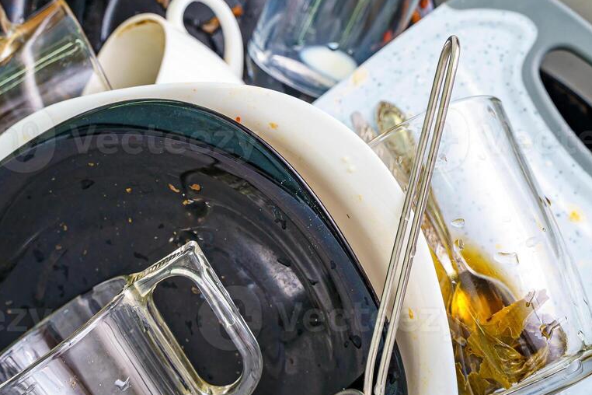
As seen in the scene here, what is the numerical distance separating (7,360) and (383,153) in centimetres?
22

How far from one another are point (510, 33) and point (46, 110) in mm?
328

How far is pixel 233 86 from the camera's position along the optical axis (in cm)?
42

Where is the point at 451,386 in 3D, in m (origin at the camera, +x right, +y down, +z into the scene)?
(0.08, 0.09, 0.42)

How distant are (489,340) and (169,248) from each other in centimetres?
18

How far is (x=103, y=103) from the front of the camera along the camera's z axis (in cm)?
45

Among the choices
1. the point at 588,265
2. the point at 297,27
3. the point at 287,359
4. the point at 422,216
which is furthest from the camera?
the point at 297,27

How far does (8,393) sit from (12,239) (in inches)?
4.8

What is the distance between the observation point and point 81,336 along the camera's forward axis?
1.29 ft

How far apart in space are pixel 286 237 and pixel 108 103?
0.12m

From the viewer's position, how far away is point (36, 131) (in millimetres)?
472

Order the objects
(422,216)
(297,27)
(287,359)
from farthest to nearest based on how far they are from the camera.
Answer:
(297,27) > (287,359) > (422,216)

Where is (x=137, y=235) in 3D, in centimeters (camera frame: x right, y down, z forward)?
(-9, 2, 46)

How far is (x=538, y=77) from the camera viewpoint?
0.59 metres

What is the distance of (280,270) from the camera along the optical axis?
0.43m

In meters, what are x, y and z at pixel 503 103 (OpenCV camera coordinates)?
(0.14, -0.06, 0.58)

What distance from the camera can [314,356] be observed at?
449 mm

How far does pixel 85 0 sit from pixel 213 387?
1.21ft

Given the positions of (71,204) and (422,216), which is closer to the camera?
(422,216)

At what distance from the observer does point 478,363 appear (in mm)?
444

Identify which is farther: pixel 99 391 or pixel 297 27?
pixel 297 27

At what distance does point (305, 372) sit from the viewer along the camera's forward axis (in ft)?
1.49
